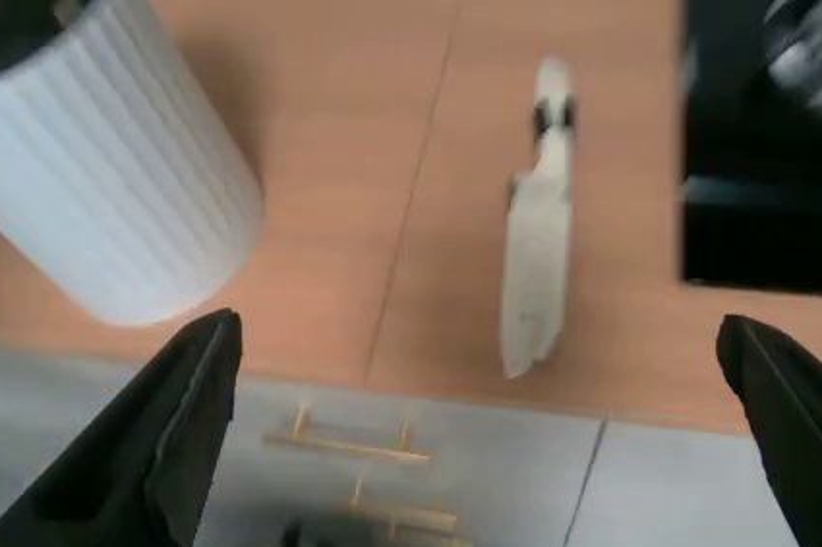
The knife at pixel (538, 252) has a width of 45 mm.
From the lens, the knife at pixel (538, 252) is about 423 mm away.
